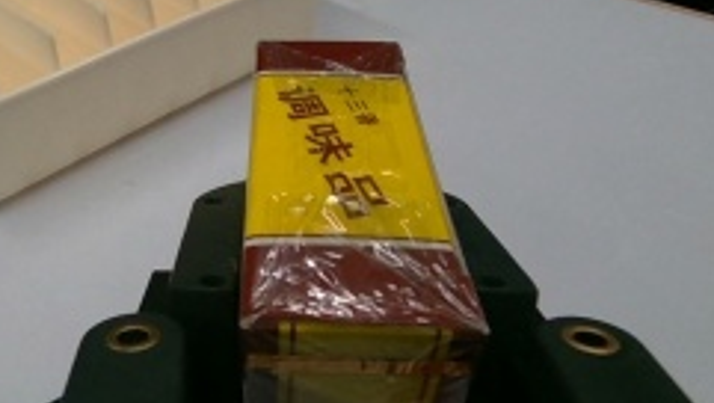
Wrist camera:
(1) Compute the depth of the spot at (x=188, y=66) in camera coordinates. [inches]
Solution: 11.1
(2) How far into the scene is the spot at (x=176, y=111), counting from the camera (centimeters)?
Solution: 29.9
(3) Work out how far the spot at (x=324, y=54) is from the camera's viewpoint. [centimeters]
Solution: 11.9
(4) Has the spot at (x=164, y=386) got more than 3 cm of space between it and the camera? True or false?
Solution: true
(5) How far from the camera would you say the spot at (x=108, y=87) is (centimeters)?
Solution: 25.0
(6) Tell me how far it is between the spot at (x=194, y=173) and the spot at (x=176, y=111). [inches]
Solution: 1.9
